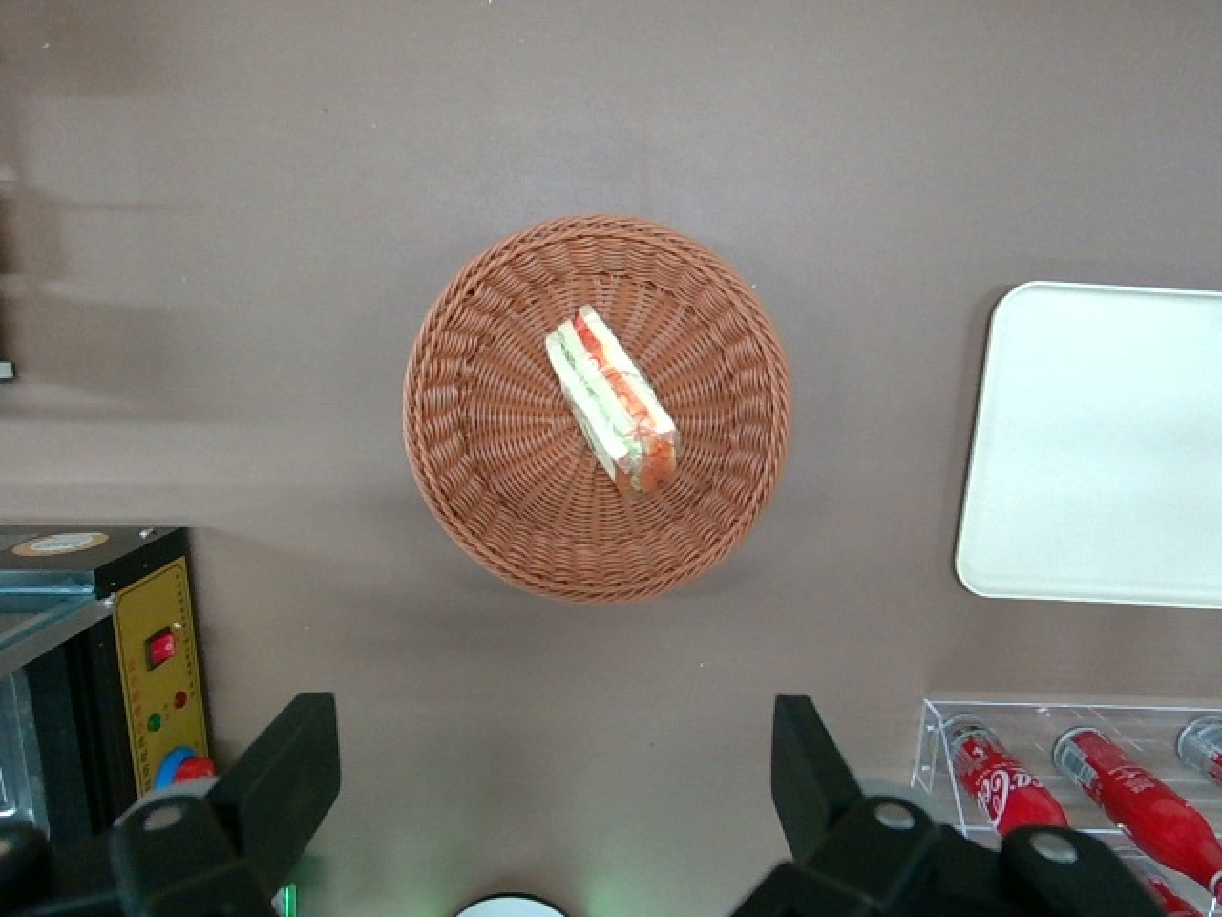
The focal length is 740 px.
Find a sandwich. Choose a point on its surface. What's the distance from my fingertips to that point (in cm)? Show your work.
Where the fingertips would meet: at (561, 706), depth ~ 16.3 cm
Sandwich: at (611, 398), depth ~ 50.8 cm
Ahead = object depth - fingertip depth = 50.8 - 16.3 = 34.5 cm
Right of the fingertips ~ 0.9 cm
Down from the fingertips ~ -10.0 cm
Total distance = sqrt(ahead**2 + right**2 + down**2) = sqrt(34.5**2 + 0.9**2 + (-10.0)**2) = 35.9 cm
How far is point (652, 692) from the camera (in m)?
0.665
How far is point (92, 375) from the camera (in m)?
0.611
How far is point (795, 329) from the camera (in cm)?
60.1
